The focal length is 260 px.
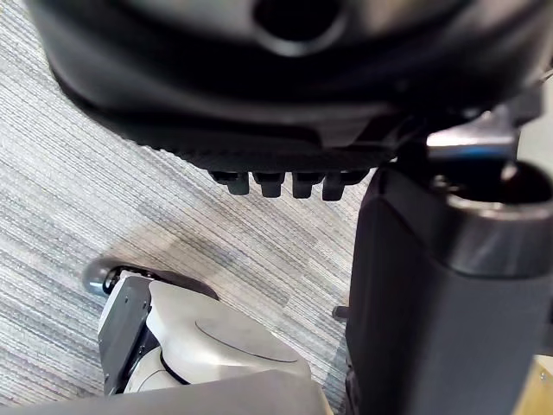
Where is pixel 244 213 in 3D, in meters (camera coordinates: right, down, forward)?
(-0.077, -0.009, 0.463)

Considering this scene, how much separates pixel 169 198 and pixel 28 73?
27.2 centimetres

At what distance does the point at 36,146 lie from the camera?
0.38 metres

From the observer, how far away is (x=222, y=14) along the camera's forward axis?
38 mm

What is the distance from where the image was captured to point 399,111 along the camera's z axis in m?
0.05

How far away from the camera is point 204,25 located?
3.9 cm

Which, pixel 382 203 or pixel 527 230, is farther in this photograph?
pixel 382 203

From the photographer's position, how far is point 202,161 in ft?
0.25

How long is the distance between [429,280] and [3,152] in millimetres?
546

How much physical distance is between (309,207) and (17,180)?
46.2 centimetres

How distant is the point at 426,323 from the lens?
0.04 meters

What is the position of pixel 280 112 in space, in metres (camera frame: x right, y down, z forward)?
(-0.001, -0.020, 0.048)

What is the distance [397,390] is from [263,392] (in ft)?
0.21

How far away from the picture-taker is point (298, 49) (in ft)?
0.13

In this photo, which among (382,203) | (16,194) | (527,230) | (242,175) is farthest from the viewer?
(16,194)

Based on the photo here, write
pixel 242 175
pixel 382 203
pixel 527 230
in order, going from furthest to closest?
1. pixel 242 175
2. pixel 382 203
3. pixel 527 230

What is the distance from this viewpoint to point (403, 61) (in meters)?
0.04

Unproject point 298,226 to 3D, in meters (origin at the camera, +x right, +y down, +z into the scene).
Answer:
(0.024, 0.014, 0.498)

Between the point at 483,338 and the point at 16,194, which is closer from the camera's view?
the point at 483,338

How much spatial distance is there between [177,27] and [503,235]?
6.0 centimetres

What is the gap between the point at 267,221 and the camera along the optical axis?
477mm

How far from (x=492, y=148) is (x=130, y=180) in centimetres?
46.5

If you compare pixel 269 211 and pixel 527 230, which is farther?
pixel 269 211
